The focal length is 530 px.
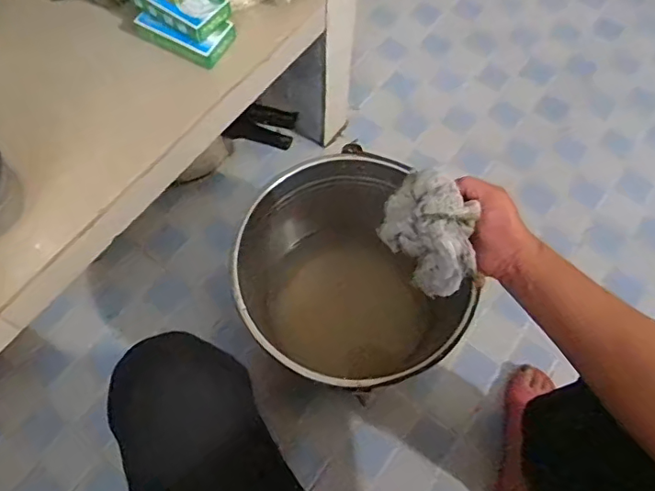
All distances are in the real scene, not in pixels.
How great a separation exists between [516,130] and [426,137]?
193 millimetres

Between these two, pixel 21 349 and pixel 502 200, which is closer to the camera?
pixel 502 200

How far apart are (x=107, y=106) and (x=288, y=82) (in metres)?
0.44

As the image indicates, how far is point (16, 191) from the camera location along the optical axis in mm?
584

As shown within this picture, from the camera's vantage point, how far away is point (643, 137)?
120.1 centimetres

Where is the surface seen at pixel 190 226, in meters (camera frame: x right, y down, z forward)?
(-0.276, -0.039, 1.069)

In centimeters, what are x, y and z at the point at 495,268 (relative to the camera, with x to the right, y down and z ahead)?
(16.2, 2.2, 52.1)

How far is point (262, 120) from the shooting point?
0.96 metres

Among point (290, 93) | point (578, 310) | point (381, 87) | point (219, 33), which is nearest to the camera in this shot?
point (578, 310)

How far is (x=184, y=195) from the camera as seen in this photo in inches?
41.58

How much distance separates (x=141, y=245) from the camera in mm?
1026

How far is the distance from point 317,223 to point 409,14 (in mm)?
772

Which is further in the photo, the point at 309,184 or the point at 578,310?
the point at 309,184

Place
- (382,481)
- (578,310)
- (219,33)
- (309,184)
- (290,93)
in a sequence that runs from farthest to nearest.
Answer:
1. (290,93)
2. (382,481)
3. (309,184)
4. (219,33)
5. (578,310)

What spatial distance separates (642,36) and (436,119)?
0.57 meters

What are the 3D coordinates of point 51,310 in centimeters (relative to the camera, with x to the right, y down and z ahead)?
(-48.5, 11.4, 93.2)

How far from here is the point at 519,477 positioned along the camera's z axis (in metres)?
0.84

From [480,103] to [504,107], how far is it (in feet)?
0.17

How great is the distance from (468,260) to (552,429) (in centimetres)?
45.4

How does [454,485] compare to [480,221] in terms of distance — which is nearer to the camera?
[480,221]

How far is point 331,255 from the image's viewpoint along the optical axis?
2.714 feet

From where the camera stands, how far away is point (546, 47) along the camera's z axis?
53.07 inches

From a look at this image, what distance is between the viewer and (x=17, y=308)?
62.2cm
